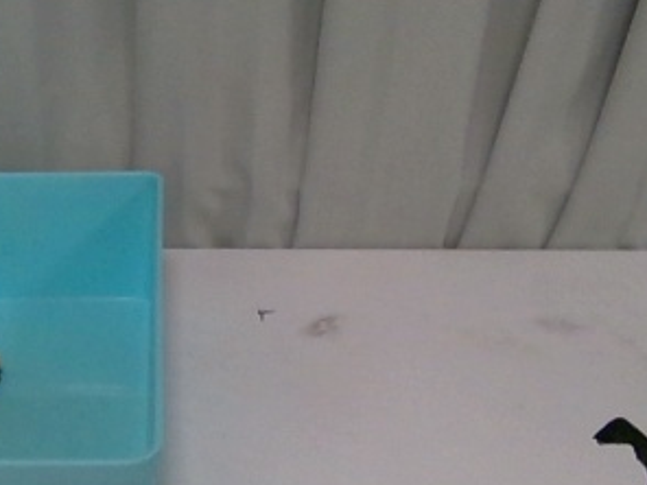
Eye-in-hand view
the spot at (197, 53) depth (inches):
24.1
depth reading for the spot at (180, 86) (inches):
24.4
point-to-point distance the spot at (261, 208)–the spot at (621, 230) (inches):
11.1
